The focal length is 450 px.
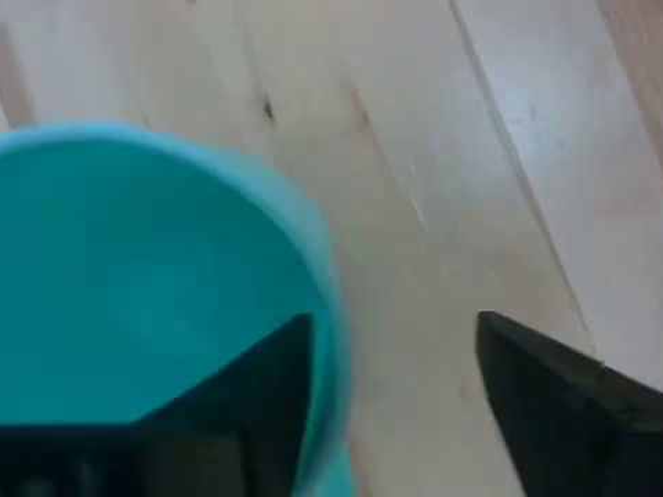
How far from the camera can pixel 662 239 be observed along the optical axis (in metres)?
0.148

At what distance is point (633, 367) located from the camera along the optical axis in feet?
0.498

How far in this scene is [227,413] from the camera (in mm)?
61

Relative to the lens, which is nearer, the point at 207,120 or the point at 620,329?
the point at 620,329

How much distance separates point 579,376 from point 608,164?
0.362 ft

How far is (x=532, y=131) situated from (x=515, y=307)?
62 mm

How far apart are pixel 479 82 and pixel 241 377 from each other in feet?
0.438

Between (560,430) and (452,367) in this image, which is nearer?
(560,430)

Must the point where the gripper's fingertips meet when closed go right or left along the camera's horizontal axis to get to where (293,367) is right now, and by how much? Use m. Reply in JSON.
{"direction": "left", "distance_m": 0.023}

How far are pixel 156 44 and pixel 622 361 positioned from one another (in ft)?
0.681

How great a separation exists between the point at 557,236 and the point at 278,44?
123mm

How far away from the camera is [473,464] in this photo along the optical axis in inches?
6.39

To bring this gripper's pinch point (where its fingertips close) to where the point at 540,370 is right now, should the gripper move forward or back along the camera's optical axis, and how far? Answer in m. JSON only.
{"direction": "back", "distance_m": 0.035}

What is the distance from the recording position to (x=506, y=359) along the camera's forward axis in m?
0.087

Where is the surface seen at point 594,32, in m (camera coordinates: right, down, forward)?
(0.090, -0.074, 0.149)

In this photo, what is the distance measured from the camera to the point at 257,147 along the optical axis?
170 millimetres

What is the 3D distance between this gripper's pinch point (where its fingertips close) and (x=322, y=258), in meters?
0.062

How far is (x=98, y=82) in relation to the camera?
179 millimetres

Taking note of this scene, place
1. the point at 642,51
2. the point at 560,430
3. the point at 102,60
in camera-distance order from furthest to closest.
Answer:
the point at 102,60
the point at 642,51
the point at 560,430

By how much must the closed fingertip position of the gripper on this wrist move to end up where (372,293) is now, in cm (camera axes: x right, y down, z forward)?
(0.0, -0.2, 5.7)

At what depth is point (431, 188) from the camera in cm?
16.0

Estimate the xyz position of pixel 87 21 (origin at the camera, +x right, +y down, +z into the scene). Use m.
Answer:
(-0.095, -0.089, 0.179)

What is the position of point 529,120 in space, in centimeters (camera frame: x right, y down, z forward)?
(7.0, -4.5, 15.4)

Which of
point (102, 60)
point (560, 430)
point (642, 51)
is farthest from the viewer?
point (102, 60)

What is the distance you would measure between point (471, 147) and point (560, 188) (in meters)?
0.034

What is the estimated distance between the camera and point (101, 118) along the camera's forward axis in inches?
7.07

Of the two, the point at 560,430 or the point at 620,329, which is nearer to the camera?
the point at 560,430
